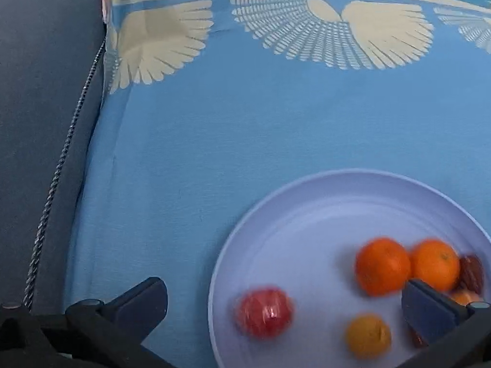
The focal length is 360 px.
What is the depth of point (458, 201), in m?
0.28
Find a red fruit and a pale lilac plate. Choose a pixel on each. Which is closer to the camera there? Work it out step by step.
Red fruit: at (265, 312), depth ≈ 18.8 cm
Pale lilac plate: at (296, 205), depth ≈ 24.7 cm
Compare the depths: 18.8 < 24.7
Answer: red fruit
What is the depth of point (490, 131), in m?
0.33
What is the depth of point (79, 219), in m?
0.24
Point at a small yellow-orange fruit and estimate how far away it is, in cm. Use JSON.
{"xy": [367, 335], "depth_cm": 19.3}
